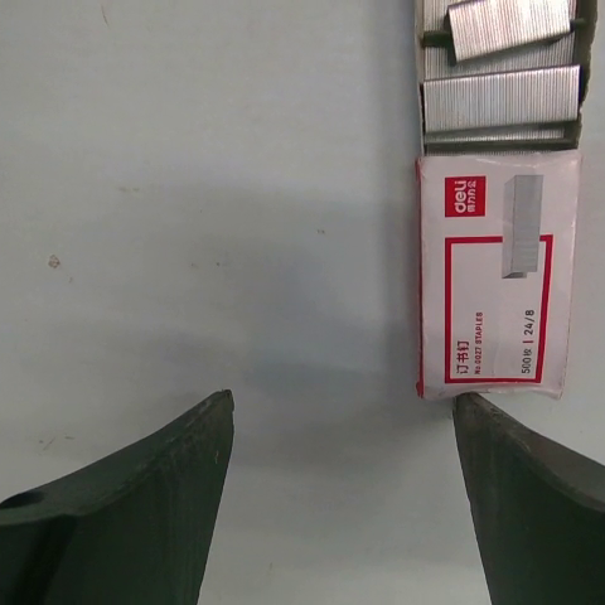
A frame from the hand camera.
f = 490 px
Distance of the red-and-white staple box at x=495, y=277 from the lens in centimetres? Number only.

12.6

Which direction and how far sideways to align the fingertips with the red-and-white staple box at x=495, y=277 in centimetres? Number only. Positive means right.

4.0

